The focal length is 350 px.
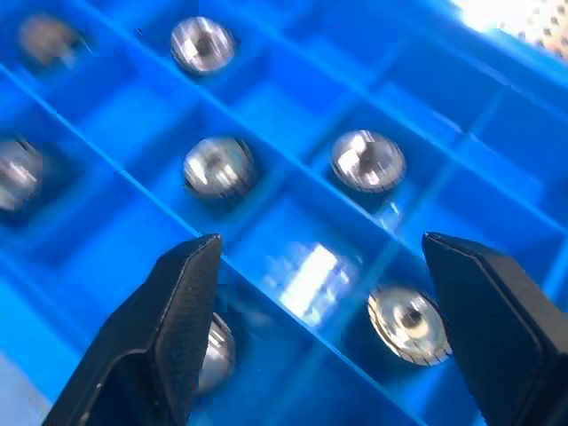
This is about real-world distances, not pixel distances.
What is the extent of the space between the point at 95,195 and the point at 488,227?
0.182 meters

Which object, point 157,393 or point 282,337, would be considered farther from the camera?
point 282,337

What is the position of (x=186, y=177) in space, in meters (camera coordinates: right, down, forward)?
(-0.043, -0.018, 0.158)

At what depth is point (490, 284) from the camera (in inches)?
2.76

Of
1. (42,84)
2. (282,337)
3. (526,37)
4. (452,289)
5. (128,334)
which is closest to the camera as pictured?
(128,334)

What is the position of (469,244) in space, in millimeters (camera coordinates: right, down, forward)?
(45, 7, 84)

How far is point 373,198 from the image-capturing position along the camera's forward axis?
16.5 cm

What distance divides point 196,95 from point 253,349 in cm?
12.1

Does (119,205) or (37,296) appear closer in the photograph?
(37,296)

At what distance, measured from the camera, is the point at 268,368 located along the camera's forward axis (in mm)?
140

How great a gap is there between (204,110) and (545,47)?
24.3cm

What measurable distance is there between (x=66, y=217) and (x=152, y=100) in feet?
0.274

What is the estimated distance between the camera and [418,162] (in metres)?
0.171

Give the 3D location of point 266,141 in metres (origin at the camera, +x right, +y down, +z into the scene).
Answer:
(-0.007, -0.035, 0.160)

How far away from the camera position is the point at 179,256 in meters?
0.080

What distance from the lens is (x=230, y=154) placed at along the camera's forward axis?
0.163 meters

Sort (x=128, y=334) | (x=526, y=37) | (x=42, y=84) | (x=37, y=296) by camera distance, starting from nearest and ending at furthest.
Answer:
(x=128, y=334), (x=37, y=296), (x=42, y=84), (x=526, y=37)

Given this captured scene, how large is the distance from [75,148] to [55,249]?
5.2 cm

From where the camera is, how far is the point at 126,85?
196 mm

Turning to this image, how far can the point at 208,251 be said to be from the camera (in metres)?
0.090

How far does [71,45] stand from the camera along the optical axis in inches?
7.28

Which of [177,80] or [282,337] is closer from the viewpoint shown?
[282,337]

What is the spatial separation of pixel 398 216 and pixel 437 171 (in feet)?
0.091
